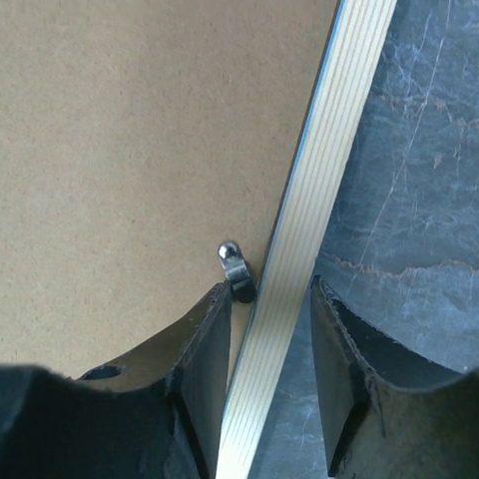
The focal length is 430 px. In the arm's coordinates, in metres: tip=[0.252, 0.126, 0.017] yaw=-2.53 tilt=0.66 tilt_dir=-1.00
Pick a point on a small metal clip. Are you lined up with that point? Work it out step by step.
Small metal clip: at (235, 264)
Where the gripper would land if it went straight down: (270, 286)
Error right in the picture ~ -0.013 m
Error up in the picture ~ 0.008 m
Picture right, in the arm's axes = (cos(yaw), sin(yaw)) = (cos(-2.53), sin(-2.53)) = (-0.819, -0.574)
Picture up, in the arm's axes = (-sin(yaw), cos(yaw)) = (0.574, -0.819)
Move = error right * picture right + error up * picture up = -0.013 * (-0.819, -0.574) + 0.008 * (0.574, -0.819) = (0.015, 0.001) m
Target = tip + move = (0.252, 0.126) + (0.015, 0.001) = (0.267, 0.127) m
Distance to move = sqrt(0.015**2 + 0.001**2) = 0.015 m
Lined up (within 0.02 m)? 0.015 < 0.02, so yes
